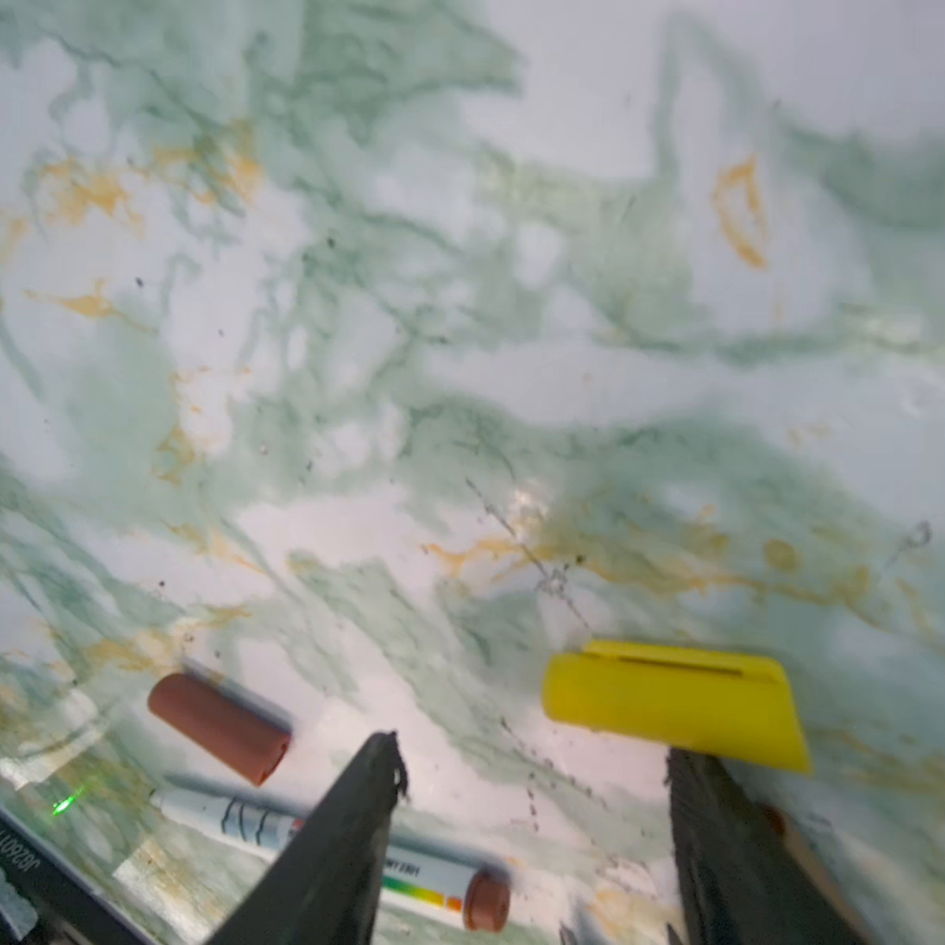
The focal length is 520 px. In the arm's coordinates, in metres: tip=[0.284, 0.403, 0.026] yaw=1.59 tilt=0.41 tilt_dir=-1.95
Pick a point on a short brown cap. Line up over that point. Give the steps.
Short brown cap: at (217, 729)
Going straight down, the gripper lands at: (549, 712)
Offset right in the picture ≈ -0.091 m
Offset up in the picture ≈ -0.028 m
Picture right, in the arm's axes = (cos(yaw), sin(yaw)) = (cos(1.59), sin(1.59)) = (-0.019, 1.000)
Picture up, in the arm's axes = (-sin(yaw), cos(yaw)) = (-1.000, -0.019)
Move = offset right * picture right + offset up * picture up = -0.091 * (-0.019, 1.000) + (-0.028) * (-1.000, -0.019) = (0.030, -0.090) m
New position = tip + move = (0.284, 0.403) + (0.030, -0.090) = (0.314, 0.313) m
Length of the move = sqrt(0.030^2 + (-0.090)^2) = 0.095 m
Lined up before moving (within 0.02 m)? 0.095 >= 0.02, so no
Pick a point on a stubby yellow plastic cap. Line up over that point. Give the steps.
Stubby yellow plastic cap: at (676, 707)
Going straight down, the gripper lands at: (549, 712)
Offset right in the picture ≈ 0.024 m
Offset up in the picture ≈ 0.016 m
Picture right, in the arm's axes = (cos(yaw), sin(yaw)) = (cos(1.59), sin(1.59)) = (-0.019, 1.000)
Picture up, in the arm's axes = (-sin(yaw), cos(yaw)) = (-1.000, -0.019)
Move = offset right * picture right + offset up * picture up = 0.024 * (-0.019, 1.000) + 0.016 * (-1.000, -0.019) = (-0.016, 0.024) m
New position = tip + move = (0.284, 0.403) + (-0.016, 0.024) = (0.268, 0.427) m
Length of the move = sqrt((-0.016)^2 + 0.024^2) = 0.029 m
Lined up before moving (within 0.02 m)? 0.029 >= 0.02, so no
